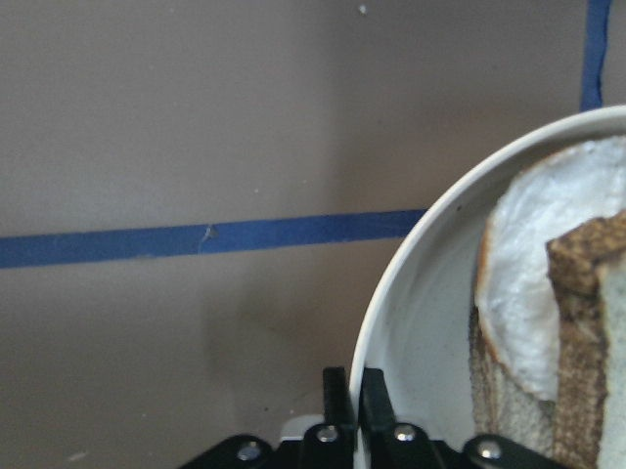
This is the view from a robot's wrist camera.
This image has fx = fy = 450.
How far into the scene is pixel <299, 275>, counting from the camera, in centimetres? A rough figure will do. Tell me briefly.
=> Pixel <299, 275> appears at a camera distance of 16 cm.
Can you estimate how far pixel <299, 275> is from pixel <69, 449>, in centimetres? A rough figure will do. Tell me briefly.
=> Taking depth into account, pixel <69, 449> and pixel <299, 275> are 10 cm apart.
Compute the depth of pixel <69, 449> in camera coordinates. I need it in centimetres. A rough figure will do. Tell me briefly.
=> Pixel <69, 449> appears at a camera distance of 16 cm.
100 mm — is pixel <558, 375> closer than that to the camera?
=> no
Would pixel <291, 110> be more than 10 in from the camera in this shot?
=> no
